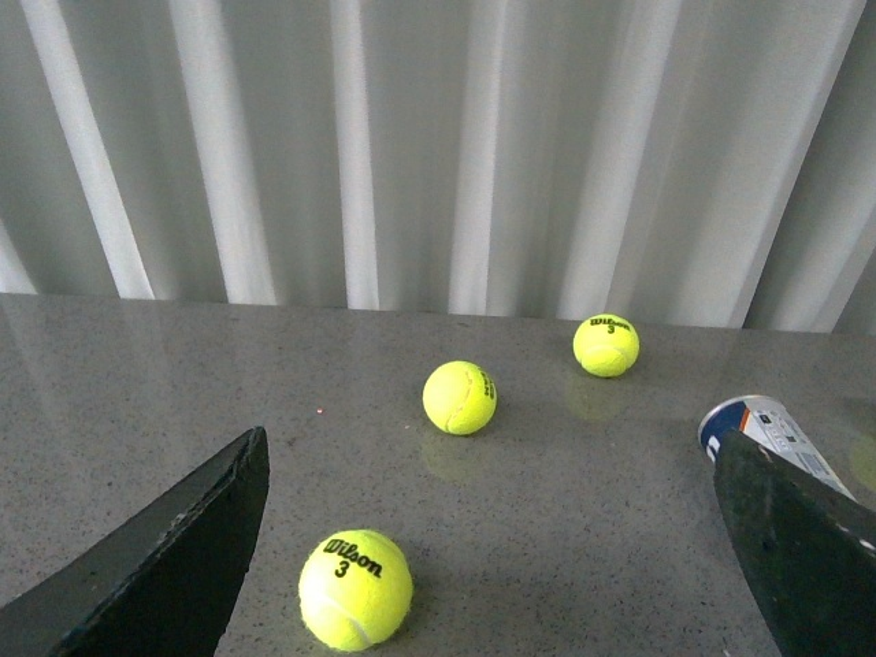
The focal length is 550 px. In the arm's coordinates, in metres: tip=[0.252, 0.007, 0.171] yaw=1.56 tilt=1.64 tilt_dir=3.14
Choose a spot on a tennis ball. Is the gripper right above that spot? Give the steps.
Tennis ball: pixel (353, 585)
Where the gripper would land: below the image
Offset right in the image ≈ -0.051 m
Offset up in the image ≈ 0.131 m
Image right, in the arm's axes = (cos(yaw), sin(yaw)) = (cos(1.56), sin(1.56)) = (0.011, 1.000)
Image up, in the arm's axes = (-sin(yaw), cos(yaw)) = (-1.000, 0.011)
Move = offset right * image right + offset up * image up = -0.051 * (0.011, 1.000) + 0.131 * (-1.000, 0.011) = (-0.132, -0.050) m
Target = tip + move = (0.252, 0.007) + (-0.132, -0.050) = (0.120, -0.043) m
Distance to move = sqrt((-0.132)^2 + (-0.050)^2) = 0.141 m
Lined up (within 0.02 m)? 0.141 >= 0.02, so no
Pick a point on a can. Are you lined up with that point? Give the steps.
Can: pixel (758, 416)
Where the gripper would land: below the image
Offset right in the image ≈ 0.251 m
Offset up in the image ≈ 0.277 m
Image right, in the arm's axes = (cos(yaw), sin(yaw)) = (cos(1.56), sin(1.56)) = (0.011, 1.000)
Image up, in the arm's axes = (-sin(yaw), cos(yaw)) = (-1.000, 0.011)
Move = offset right * image right + offset up * image up = 0.251 * (0.011, 1.000) + 0.277 * (-1.000, 0.011) = (-0.274, 0.254) m
Target = tip + move = (0.252, 0.007) + (-0.274, 0.254) = (-0.022, 0.261) m
Distance to move = sqrt((-0.274)^2 + 0.254^2) = 0.374 m
Lined up (within 0.02 m)? 0.374 >= 0.02, so no
